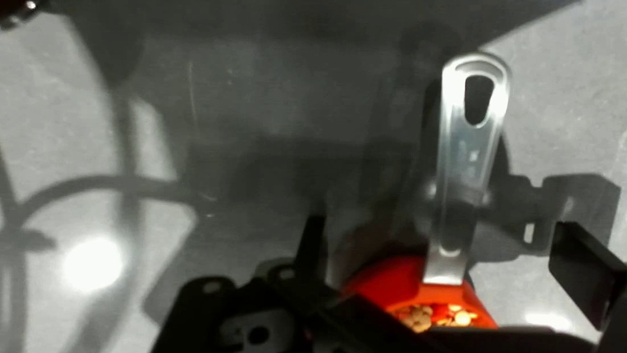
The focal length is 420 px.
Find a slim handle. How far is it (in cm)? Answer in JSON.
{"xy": [467, 141], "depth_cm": 13.6}
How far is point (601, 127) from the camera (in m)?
0.157
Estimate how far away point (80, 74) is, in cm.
13.3
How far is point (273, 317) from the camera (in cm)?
11.2
